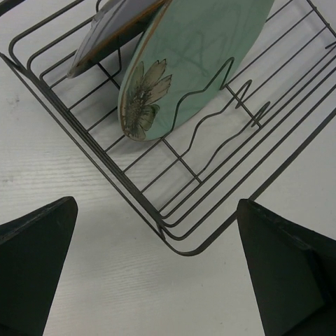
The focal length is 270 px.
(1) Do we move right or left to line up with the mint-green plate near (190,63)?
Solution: right
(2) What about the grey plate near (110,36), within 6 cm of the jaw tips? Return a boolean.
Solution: false
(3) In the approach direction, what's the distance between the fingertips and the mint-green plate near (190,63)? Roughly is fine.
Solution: 16 cm
